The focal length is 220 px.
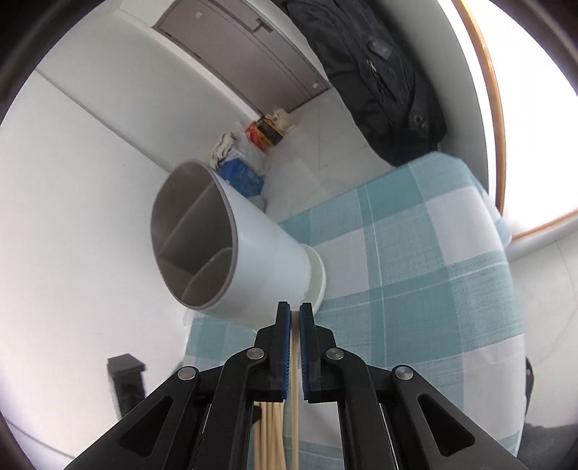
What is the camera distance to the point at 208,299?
0.573 feet

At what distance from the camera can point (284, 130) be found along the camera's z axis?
1.733 metres

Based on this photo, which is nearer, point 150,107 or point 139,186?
point 139,186

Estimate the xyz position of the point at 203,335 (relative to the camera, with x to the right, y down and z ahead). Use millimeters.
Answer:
(-149, 136, 321)

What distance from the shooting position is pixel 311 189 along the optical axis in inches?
42.60

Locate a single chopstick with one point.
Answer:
[294, 383]

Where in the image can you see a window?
(534,108)

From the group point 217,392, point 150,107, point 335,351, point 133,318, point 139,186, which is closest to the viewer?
point 217,392

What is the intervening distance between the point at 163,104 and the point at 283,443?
1.958 metres

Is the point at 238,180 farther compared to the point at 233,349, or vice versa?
the point at 238,180

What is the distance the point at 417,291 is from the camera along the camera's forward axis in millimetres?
160

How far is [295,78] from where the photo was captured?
1.769 meters

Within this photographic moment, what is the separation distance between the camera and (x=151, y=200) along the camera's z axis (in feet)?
3.393

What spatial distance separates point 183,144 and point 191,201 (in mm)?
1511

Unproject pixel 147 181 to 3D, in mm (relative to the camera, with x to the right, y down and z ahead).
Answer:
(-849, -401, 1031)

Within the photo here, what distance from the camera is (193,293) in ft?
0.583

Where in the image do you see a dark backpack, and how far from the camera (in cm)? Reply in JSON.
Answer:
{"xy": [379, 72], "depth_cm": 22.9}

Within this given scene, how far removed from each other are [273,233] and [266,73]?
7.829 ft

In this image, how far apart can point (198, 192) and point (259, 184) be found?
1.315 metres

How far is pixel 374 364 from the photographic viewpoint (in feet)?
0.502

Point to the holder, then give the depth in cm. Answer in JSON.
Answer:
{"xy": [231, 253], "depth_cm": 15.7}
